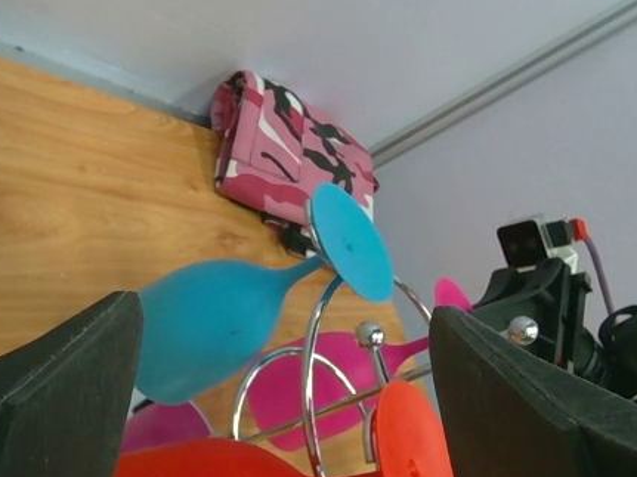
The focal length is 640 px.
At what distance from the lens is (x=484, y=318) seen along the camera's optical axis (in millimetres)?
487

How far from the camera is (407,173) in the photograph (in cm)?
106.1

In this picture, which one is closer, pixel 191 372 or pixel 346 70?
pixel 191 372

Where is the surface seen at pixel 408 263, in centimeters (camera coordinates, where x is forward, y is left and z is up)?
(105.3, -14.5, -4.1)

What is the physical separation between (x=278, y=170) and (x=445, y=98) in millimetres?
368

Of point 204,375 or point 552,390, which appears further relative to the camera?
point 204,375

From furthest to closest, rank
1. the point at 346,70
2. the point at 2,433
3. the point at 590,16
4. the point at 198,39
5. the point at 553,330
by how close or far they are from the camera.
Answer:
the point at 590,16 → the point at 346,70 → the point at 198,39 → the point at 553,330 → the point at 2,433

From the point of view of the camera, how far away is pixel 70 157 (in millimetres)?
549

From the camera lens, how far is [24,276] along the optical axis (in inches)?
17.99

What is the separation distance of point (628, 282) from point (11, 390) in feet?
3.03

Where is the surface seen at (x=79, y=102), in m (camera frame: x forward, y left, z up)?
(0.590, 0.227, 0.129)

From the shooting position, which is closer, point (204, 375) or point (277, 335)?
point (204, 375)

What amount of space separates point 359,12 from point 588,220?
45.2cm

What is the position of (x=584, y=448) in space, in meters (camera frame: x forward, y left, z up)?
(0.073, -0.030, -0.023)

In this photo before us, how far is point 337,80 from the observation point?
836mm

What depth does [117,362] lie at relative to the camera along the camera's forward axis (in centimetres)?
12.8

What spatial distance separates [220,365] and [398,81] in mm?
610

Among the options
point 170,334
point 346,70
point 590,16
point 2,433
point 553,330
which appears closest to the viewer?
point 2,433

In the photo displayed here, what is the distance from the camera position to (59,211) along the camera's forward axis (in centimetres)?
51.3

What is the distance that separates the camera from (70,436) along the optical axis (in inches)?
3.97

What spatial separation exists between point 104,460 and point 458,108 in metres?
0.95

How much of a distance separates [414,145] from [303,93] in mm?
276

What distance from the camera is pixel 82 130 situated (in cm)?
57.5
